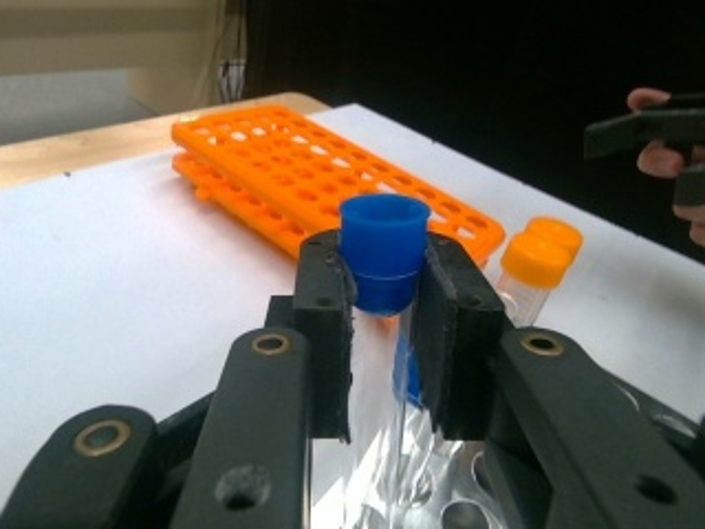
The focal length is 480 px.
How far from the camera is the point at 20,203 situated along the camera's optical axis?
32.0 cm

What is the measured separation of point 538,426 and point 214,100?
1945 mm

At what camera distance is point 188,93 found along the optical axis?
1842 mm

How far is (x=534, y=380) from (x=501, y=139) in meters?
1.16

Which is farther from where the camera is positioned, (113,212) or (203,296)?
(113,212)

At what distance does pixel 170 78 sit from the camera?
189.2cm

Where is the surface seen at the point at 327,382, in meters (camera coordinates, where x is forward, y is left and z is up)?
(0.083, 0.004, -0.020)

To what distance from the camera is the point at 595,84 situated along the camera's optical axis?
0.97m

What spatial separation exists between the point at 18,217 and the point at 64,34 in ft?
4.54

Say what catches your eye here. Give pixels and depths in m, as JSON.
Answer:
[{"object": "blue-capped tube", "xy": [384, 258], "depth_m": 0.097}]

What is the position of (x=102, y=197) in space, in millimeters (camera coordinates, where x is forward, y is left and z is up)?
(349, 188, 50)

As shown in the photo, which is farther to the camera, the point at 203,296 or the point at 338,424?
the point at 203,296

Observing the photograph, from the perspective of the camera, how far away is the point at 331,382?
0.08 meters

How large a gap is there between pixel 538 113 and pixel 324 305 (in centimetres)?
111.5

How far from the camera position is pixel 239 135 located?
38.1cm

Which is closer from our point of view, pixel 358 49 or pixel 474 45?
pixel 474 45

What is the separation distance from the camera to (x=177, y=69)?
181.2cm

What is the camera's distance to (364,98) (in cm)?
136.8
